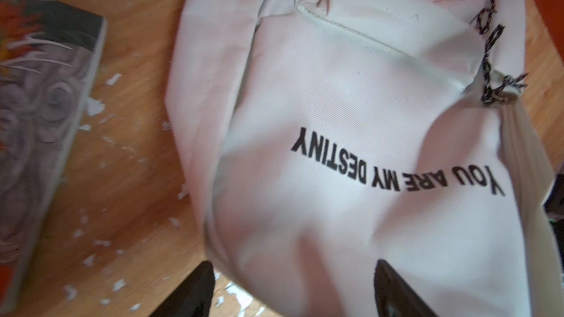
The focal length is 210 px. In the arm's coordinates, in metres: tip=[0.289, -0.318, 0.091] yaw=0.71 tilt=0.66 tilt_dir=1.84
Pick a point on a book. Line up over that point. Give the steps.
Book: at (44, 36)
Going straight down, the gripper lands at: (260, 233)
Offset right in the picture: about -0.135 m
Offset up in the picture: about 0.120 m
Picture right, in the arm's axes = (cos(yaw), sin(yaw)) = (cos(0.71), sin(0.71)) = (0.758, 0.652)
Picture up, in the arm's axes = (-sin(yaw), cos(yaw)) = (-0.652, 0.758)
Move = offset right * picture right + offset up * picture up = -0.135 * (0.758, 0.652) + 0.120 * (-0.652, 0.758) = (-0.181, 0.003) m
Target = tip + move = (0.289, -0.318) + (-0.181, 0.003) = (0.108, -0.315) m
Distance to move = sqrt((-0.181)^2 + 0.003^2) = 0.181 m
Lined up before the move (within 0.02 m)? 0.181 >= 0.02, so no
